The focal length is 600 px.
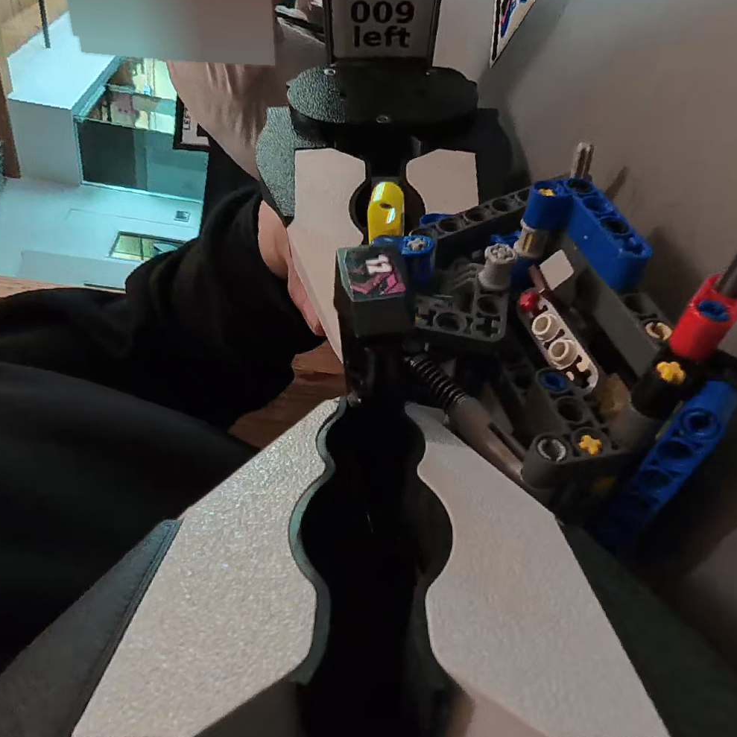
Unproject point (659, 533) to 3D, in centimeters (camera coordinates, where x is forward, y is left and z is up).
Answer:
(12.8, -6.4, -3.7)

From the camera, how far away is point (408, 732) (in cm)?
24.4

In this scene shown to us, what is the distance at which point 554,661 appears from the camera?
67 millimetres

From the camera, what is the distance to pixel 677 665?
67 mm

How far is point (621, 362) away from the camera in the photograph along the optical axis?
0.405 feet

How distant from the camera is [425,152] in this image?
231 mm

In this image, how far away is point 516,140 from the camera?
243 mm

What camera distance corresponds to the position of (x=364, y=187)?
0.215 meters

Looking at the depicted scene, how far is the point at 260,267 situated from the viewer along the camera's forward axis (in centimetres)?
35.4

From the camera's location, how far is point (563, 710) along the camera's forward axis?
0.202ft

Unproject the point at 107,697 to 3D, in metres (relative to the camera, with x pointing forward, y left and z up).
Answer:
(0.063, 0.029, -0.037)
